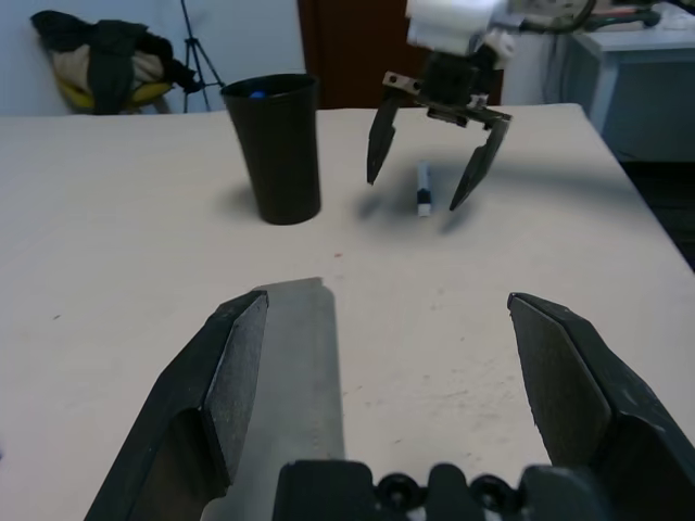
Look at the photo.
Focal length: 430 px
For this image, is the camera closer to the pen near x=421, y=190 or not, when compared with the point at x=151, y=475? Nope.
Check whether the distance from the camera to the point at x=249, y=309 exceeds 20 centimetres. Nope.
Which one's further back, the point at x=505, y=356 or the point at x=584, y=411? The point at x=505, y=356.
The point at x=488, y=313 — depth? 26.9 centimetres.
